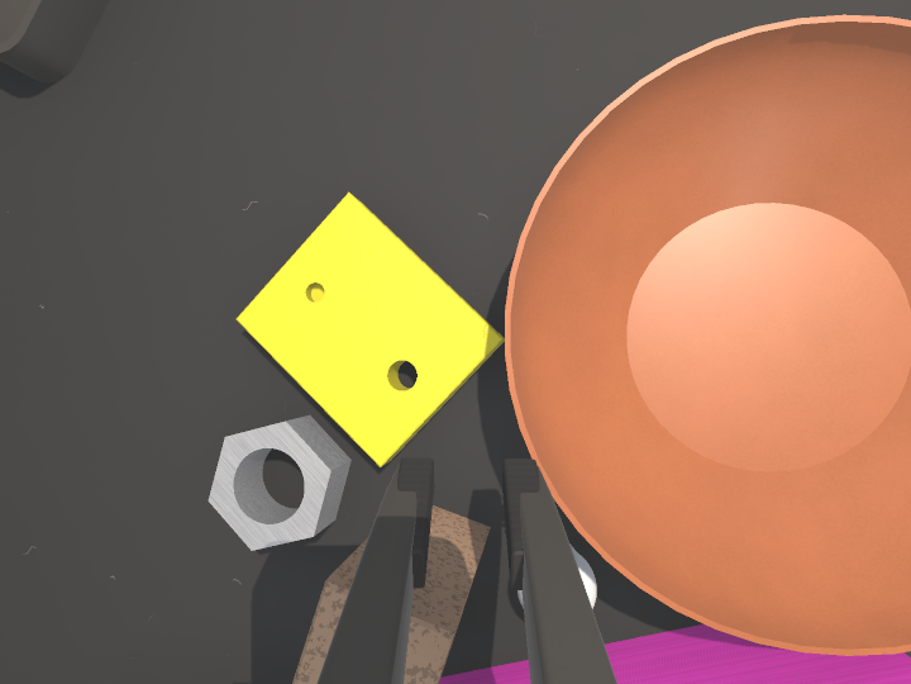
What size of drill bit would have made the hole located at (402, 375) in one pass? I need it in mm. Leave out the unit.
10
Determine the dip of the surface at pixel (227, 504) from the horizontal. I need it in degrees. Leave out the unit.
0
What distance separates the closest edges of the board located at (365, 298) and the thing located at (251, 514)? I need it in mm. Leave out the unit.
9
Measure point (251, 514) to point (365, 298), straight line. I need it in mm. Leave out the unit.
82
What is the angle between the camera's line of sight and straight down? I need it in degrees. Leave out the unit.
9
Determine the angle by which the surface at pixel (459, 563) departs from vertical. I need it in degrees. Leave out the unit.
0
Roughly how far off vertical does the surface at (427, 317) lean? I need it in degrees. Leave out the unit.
90
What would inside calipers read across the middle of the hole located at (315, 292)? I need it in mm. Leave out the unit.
7
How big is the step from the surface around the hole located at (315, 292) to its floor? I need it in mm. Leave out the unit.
5
